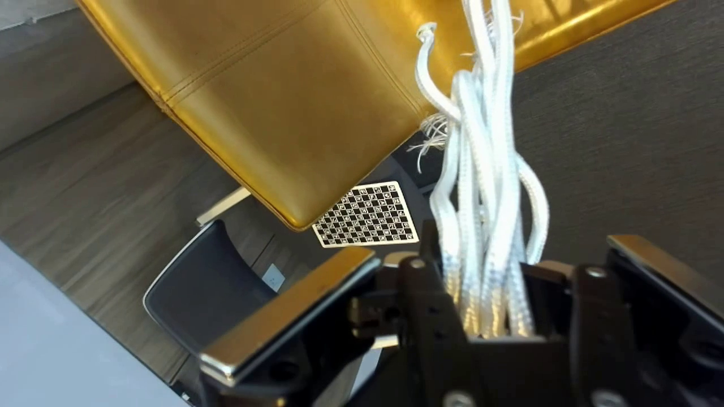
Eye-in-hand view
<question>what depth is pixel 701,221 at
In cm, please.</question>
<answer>Around 140.3 cm</answer>
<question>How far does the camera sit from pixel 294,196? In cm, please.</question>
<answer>Around 42.7 cm</answer>
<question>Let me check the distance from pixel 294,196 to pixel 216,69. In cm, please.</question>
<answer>Around 14.4 cm</answer>
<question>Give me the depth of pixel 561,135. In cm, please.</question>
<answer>Around 139.2 cm</answer>
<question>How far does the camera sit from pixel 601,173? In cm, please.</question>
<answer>Around 142.1 cm</answer>
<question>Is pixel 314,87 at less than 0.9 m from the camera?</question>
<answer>Yes</answer>
